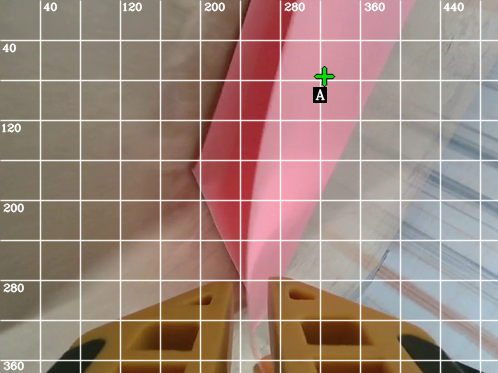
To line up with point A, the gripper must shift right.
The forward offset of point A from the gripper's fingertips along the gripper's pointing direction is 5.3 cm.
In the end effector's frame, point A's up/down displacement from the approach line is 4.3 cm up.
